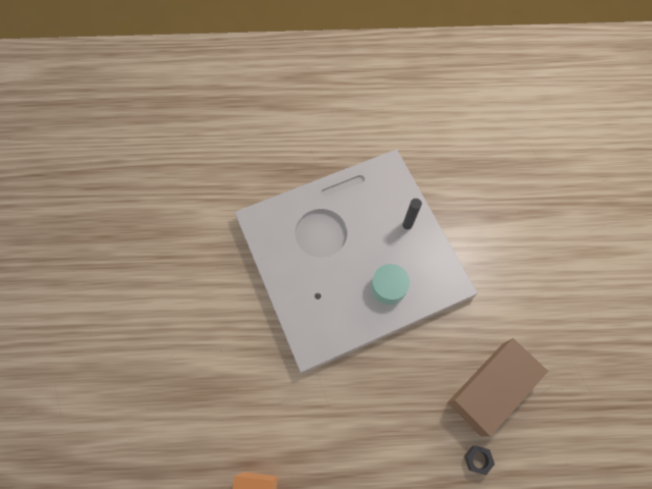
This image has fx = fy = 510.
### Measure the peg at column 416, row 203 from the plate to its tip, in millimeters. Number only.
46

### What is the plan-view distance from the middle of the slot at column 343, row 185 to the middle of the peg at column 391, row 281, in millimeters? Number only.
106

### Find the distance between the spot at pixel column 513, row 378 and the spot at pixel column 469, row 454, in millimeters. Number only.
70

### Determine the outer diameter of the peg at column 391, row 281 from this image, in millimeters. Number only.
31

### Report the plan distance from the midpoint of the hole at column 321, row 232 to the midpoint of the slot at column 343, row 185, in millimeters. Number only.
52

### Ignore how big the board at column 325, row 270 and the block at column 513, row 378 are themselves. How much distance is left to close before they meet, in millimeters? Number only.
46

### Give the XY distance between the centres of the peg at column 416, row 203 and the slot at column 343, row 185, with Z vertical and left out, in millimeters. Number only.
71

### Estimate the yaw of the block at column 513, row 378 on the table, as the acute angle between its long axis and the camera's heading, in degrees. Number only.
46

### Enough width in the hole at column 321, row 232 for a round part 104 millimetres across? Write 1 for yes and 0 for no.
0

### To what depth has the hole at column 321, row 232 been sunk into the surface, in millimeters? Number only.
7

